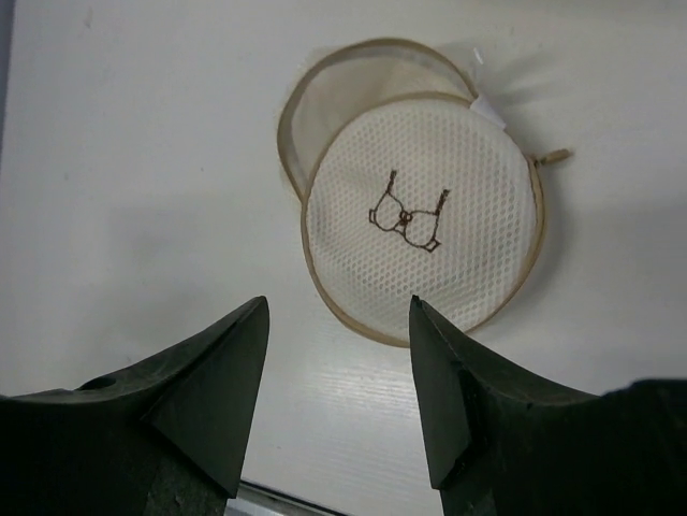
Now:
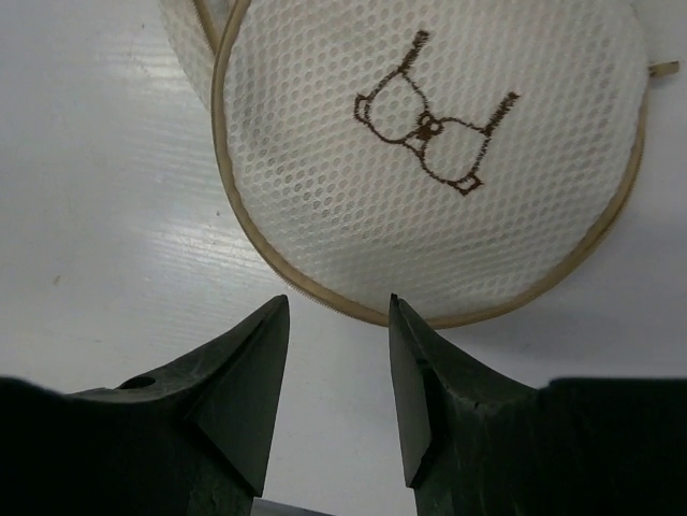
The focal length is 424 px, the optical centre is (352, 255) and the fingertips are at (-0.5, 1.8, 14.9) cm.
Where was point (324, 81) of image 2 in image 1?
[353, 206]
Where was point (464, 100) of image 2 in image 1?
[420, 199]
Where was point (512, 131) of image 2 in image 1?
[450, 210]
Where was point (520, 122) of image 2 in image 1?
[453, 204]
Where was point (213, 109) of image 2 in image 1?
[301, 230]
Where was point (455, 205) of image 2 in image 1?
[426, 259]
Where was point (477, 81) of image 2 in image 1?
[424, 188]
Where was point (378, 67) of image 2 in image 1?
[376, 193]
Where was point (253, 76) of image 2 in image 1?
[320, 212]
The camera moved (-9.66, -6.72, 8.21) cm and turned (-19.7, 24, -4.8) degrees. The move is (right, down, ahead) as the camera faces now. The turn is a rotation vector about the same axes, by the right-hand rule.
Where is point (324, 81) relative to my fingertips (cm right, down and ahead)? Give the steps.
Same point in image 1: (353, 206)
Lens distortion: small
With the camera's turn undone = (353, 206) rotated by (19.7, -24, 4.8) degrees = (164, 22)
Disparity in x = 164 − 324 = -160 px
Pixels from centre = 164 − 352 = -188 px
Depth = (focal length × move right − pixels from centre × move ahead) / disparity = (424 × (-9.66) − (-188) × 8.21) / (-160) = (-4095.84 − (-1543.48)) / (-160) = -2552.36 / (-160) = 16.0 cm
Right of the camera = (x − centre x) × depth / focal length = (324 − 352) × 16.0 / 424 = -1.1 cm
Down from the camera = (y − centre y) × depth / focal length = (81 − 255) × 16.0 / 424 = -6.6 cm
From the fingertips = (right, down, depth) − fingertips = (-1.1, -6.6, 16.0) − (-0.5, 1.8, 14.9) = (-0.6, -8.4, 1.1) cm
Between the fingers? no
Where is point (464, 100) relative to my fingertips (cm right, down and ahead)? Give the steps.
Same point in image 1: (420, 199)
Lens distortion: small
With the camera's turn undone = (420, 199) rotated by (19.7, -24, 4.8) degrees = (247, 31)
Disparity in x = 247 − 464 = -217 px
Pixels from centre = 247 − 352 = -105 px
Depth = (focal length × move right − pixels from centre × move ahead) / disparity = (424 × (-9.66) − (-105) × 8.21) / (-217) = (-4095.84 − (-862.05)) / (-217) = -3233.79 / (-217) = 14.9 cm
Right of the camera = (x − centre x) × depth / focal length = (464 − 352) × 14.9 / 424 = 3.9 cm
Down from the camera = (y − centre y) × depth / focal length = (100 − 255) × 14.9 / 424 = -5.4 cm
From the fingertips = (right, down, depth) − fingertips = (3.9, -5.4, 14.9) − (-0.5, 1.8, 14.9) = (4.4, -7.2, 0.0) cm
Between the fingers? no
